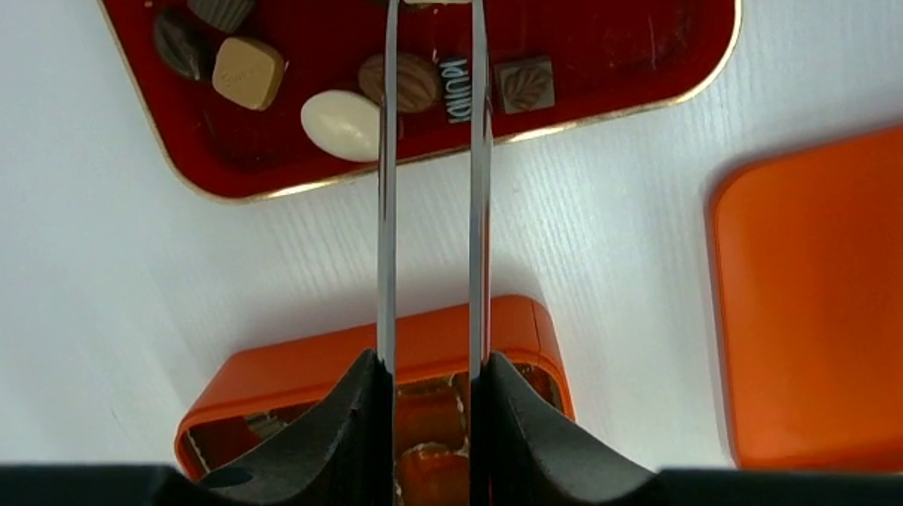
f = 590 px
### I need to line up with the tan square at column 251, row 66. How far sideways? Roughly is fine.
left: 76 millimeters

### I need to line up with the dark red tray at column 631, row 12. How far sideways? Roughly is fine.
right: 79 millimeters

### I need to line up with the dark chocolate at column 184, row 49. How far sideways? Roughly is fine.
left: 103 millimeters

### Question for the scene: gripper goes 350 millimeters ahead in its facing direction — is the dark red tray at column 631, row 12 still beyond it? Return a boolean.
false

### How far must I push the gripper forward so the fingertips line up with the dark chocolate at column 184, row 49? Roughly is fine.
149 millimeters

